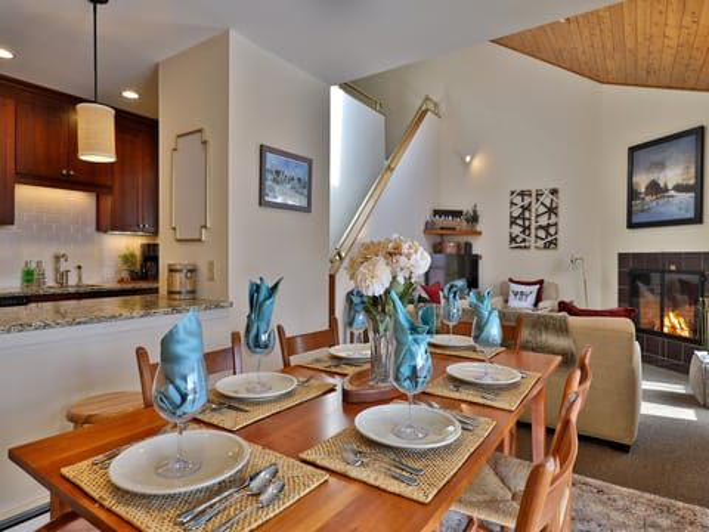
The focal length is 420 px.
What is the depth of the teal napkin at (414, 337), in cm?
104.5
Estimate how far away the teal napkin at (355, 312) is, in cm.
166.5
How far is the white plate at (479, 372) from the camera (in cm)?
155.0
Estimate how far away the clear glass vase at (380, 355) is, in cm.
144.9
